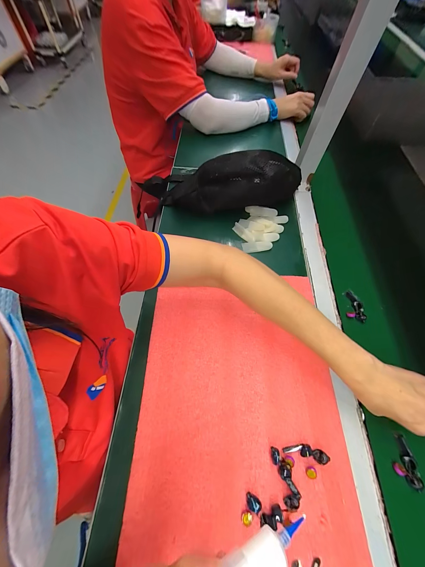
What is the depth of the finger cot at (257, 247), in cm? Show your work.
Edges: (242, 248), (272, 245)
Physical size ≈ 6.2 cm
Size in the image = √((272 - 242)² + (248 - 245)²) = 30 px
Focal length ≈ 220 px
Distance from the camera = focal length · physical size / size in the image = 220 · 6.2 / 30 = 45.5 cm
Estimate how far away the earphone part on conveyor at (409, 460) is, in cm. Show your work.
Edges: (395, 434), (420, 491)
Physical size ≈ 8.0 cm
Size in the image = √((420 - 395)² + (491 - 434)²) = 62 px
Distance from the camera = focal length · physical size / size in the image = 220 · 8.0 / 62 = 28.4 cm
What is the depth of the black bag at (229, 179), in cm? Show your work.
Edges: (142, 191), (300, 171)
Physical size ≈ 34.8 cm
Size in the image = √((300 - 142)² + (191 - 171)²) = 159 px
Distance from the camera = focal length · physical size / size in the image = 220 · 34.8 / 159 = 48.2 cm
